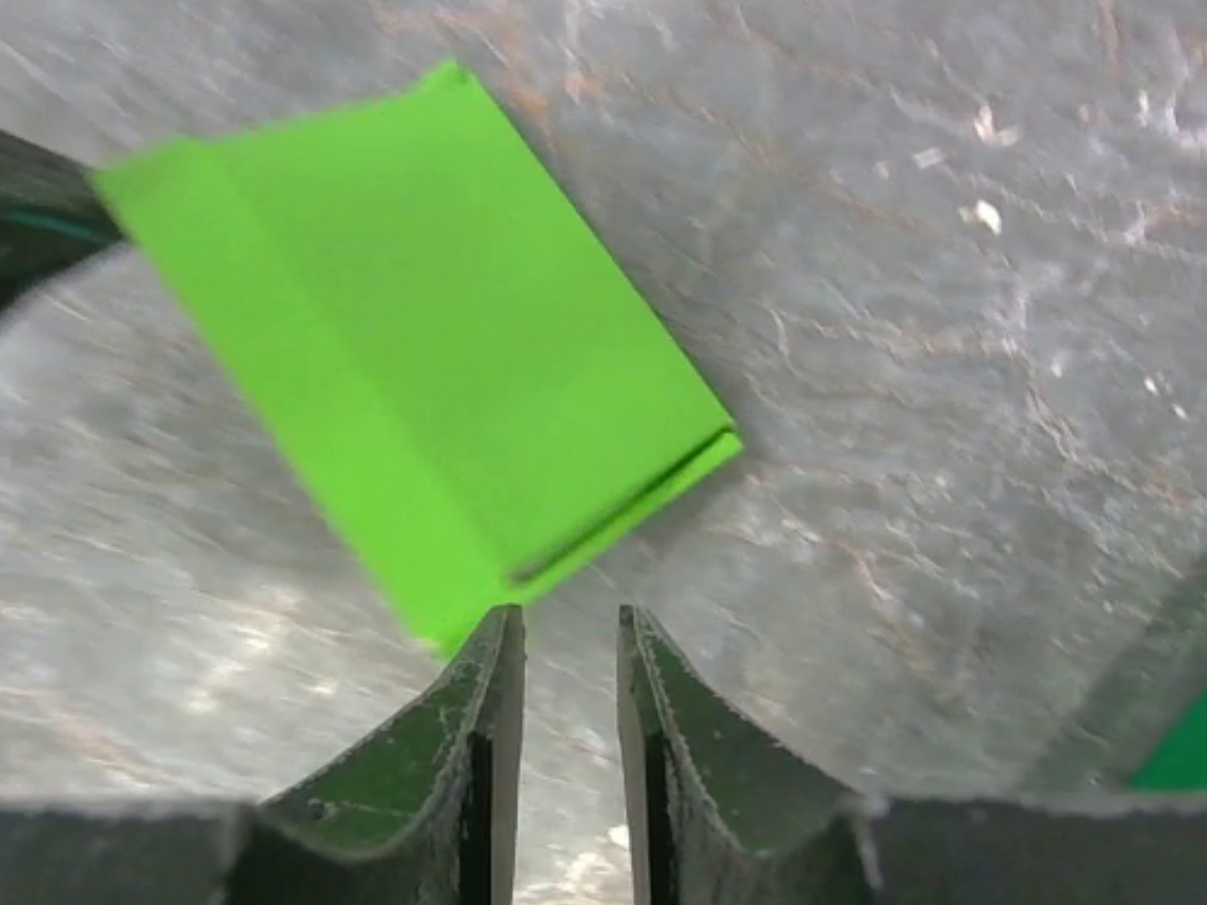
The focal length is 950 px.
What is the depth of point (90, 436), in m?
0.290
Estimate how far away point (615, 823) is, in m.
0.273
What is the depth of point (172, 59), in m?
0.287
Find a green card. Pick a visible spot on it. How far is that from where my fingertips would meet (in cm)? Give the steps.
Where the fingertips would meet: pixel (566, 630), depth ≈ 14.9 cm
Green card: pixel (453, 366), depth ≈ 21.2 cm
Ahead = object depth − fingertip depth = 21.2 − 14.9 = 6.3 cm
Right of the fingertips ≈ -2.6 cm
Down from the fingertips ≈ -5.1 cm
Total distance = √(ahead² + right² + down²) = √(6.3² + (-2.6)² + (-5.1)²) = 8.5 cm
